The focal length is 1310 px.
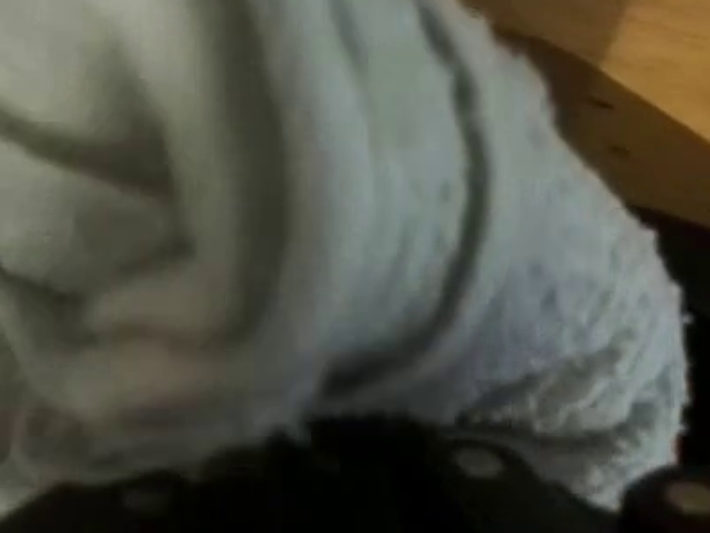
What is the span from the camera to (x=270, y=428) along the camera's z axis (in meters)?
0.13

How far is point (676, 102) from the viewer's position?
30.7 cm

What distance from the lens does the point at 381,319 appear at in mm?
131

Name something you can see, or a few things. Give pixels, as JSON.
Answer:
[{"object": "rumpled white cloth towel", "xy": [117, 97]}]

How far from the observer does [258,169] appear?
12.1 centimetres

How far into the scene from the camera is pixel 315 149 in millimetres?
121

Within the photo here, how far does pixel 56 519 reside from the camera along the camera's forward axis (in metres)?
0.11
